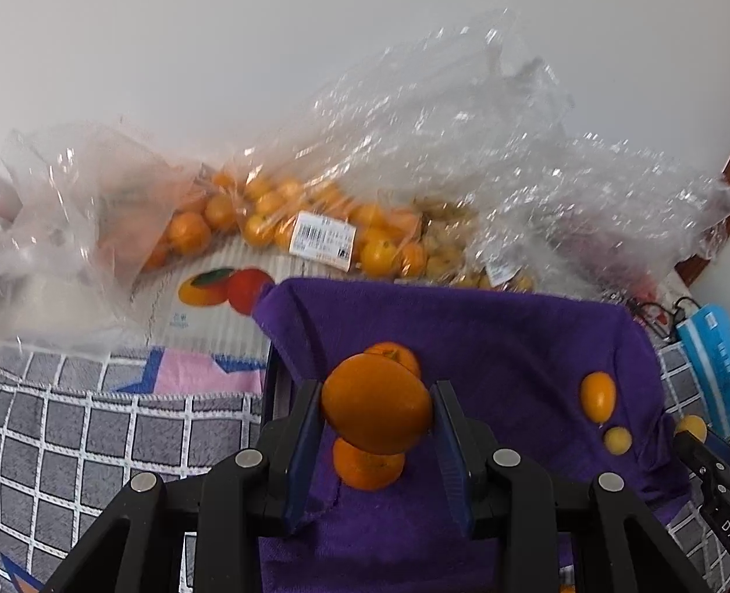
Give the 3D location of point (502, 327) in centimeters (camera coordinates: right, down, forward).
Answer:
(11.2, 2.5, 27.6)

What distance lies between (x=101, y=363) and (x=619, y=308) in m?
0.454

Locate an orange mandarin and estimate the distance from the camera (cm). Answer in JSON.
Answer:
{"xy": [374, 399], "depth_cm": 10.1}

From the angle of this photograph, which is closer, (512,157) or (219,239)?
(512,157)

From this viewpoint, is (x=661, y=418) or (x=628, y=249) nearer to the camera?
(x=661, y=418)

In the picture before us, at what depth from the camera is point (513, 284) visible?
30.2 centimetres

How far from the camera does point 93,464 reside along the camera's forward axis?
0.168 m

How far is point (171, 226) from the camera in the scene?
27.4 centimetres

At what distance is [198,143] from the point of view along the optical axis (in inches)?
12.32

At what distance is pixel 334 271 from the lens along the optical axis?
30.1 cm

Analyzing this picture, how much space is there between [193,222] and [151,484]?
26.4 cm

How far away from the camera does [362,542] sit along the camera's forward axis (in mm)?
172

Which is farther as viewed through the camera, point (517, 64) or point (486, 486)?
point (517, 64)

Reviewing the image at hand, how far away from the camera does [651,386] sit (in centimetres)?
23.9

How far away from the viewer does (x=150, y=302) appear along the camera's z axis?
25.6 centimetres

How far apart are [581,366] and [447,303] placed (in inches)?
5.52

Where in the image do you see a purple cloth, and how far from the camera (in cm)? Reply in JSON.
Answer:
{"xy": [498, 361], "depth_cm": 26.5}

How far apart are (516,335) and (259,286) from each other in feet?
0.706

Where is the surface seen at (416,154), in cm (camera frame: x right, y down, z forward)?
(4.3, -12.0, 28.2)
